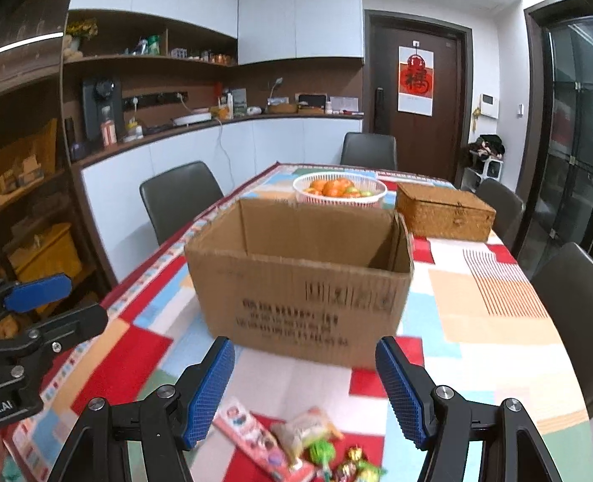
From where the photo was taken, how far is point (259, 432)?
0.673ft

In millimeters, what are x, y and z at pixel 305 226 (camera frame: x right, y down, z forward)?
(13, -21, 364)

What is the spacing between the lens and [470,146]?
1.78 m

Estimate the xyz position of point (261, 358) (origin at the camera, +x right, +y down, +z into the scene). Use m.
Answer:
(-0.045, 0.147, 0.302)

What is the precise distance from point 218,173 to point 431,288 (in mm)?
1530

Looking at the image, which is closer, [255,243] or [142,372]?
[142,372]

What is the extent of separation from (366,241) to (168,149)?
1187 millimetres

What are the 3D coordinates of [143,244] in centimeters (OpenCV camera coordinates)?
(-71.3, -0.2, 106.2)

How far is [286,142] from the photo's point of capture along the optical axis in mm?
2029

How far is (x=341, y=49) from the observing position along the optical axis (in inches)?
60.76

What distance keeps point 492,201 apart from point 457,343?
2.296 ft

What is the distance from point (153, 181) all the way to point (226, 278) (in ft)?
2.54

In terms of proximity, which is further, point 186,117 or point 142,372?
point 186,117

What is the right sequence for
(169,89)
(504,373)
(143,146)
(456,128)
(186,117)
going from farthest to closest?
1. (456,128)
2. (169,89)
3. (186,117)
4. (143,146)
5. (504,373)

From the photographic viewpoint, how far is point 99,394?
0.23 meters

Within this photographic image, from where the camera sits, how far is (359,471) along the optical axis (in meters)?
0.16

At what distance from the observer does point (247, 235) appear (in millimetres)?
398

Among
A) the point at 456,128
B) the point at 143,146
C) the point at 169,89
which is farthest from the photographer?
the point at 456,128

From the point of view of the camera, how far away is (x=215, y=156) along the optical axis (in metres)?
1.57

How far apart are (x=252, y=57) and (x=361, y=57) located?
2.807 ft

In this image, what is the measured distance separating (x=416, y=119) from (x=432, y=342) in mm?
2352

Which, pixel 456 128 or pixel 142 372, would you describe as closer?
pixel 142 372

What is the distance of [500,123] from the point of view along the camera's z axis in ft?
5.14
